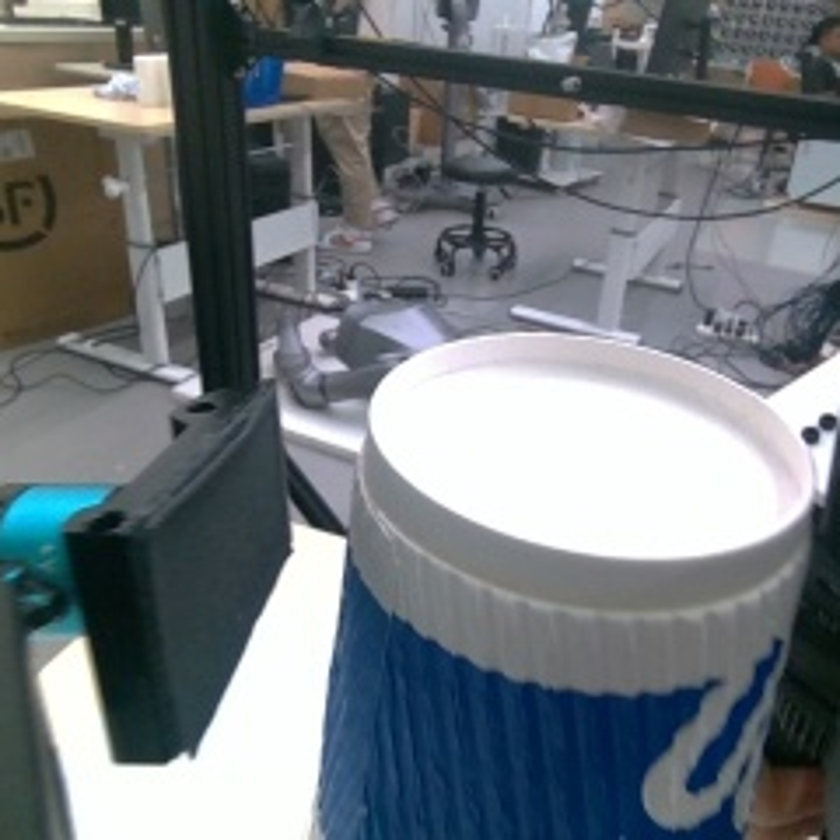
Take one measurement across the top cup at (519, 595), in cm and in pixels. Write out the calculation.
Physical size ≈ 5.2 cm
Opposite edges: (346, 573), (790, 631)
Apparent size = √((790 − 346)² + (631 − 573)²) = 448 px
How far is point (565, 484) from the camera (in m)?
0.087
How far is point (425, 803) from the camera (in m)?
0.085
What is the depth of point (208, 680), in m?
0.080
